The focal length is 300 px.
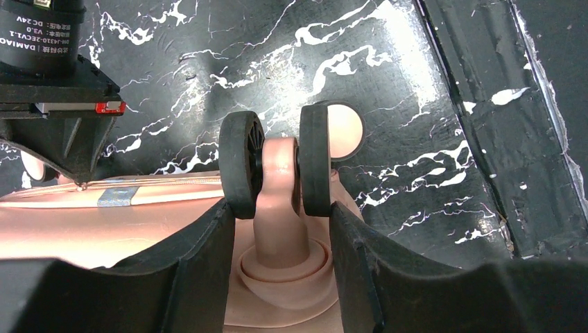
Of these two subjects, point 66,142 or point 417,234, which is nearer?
point 66,142

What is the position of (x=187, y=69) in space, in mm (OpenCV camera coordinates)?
(-111, -110, 328)

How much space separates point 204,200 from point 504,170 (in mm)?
282

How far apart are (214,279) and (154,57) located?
12.29 inches

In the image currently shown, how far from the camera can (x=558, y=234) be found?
0.29 m

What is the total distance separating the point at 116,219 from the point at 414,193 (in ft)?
0.89

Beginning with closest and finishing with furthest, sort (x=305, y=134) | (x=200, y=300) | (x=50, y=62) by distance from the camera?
(x=200, y=300) → (x=305, y=134) → (x=50, y=62)

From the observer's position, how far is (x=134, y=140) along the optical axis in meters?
0.36

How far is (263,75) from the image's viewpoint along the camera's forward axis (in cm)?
31.3

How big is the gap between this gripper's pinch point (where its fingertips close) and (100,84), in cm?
14.5

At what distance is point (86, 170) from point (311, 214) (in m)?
0.21

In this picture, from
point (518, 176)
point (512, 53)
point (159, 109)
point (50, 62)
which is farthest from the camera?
point (159, 109)

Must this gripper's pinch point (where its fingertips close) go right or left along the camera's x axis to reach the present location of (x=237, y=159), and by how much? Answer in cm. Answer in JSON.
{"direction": "left", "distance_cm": 2.0}

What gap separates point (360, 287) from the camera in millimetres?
81

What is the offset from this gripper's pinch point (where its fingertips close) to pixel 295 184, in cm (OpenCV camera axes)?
(0.6, -1.1, -1.4)

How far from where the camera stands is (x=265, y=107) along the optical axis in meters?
0.32

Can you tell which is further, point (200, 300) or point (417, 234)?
point (417, 234)

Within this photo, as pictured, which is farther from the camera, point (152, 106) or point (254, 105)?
point (152, 106)

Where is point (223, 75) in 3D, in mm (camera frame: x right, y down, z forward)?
(-70, -100, 322)

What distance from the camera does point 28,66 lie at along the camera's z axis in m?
0.16

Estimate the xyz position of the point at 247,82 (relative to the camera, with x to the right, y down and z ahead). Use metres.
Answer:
(-0.043, -0.092, 0.318)

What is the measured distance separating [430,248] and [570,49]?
0.715 feet

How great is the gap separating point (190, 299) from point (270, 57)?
277 millimetres

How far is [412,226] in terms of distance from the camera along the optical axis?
0.32 metres

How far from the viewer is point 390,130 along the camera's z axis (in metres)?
0.30

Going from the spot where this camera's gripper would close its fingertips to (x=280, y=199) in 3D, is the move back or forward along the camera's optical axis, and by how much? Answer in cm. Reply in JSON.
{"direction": "back", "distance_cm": 2.0}

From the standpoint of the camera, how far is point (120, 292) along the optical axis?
4.6cm
